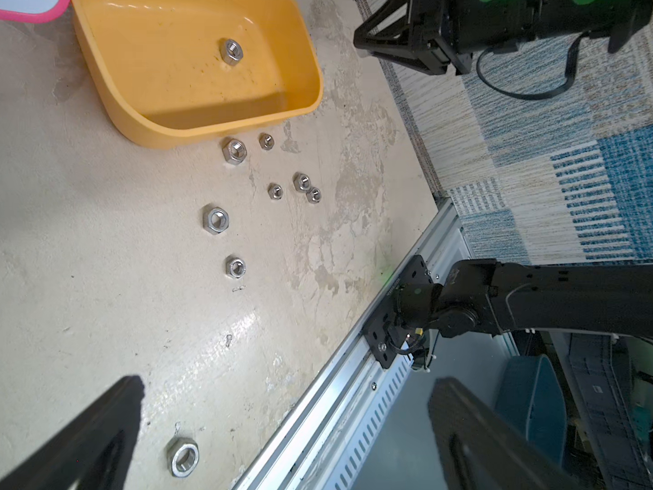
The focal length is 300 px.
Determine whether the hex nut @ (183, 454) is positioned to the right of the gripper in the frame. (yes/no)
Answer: no
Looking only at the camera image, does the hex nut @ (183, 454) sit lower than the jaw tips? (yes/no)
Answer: yes
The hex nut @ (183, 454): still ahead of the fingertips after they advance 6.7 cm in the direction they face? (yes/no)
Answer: yes
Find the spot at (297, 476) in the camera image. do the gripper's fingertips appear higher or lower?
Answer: higher
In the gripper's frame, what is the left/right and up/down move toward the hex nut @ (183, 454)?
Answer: 9.3 cm left, 20.1 cm down
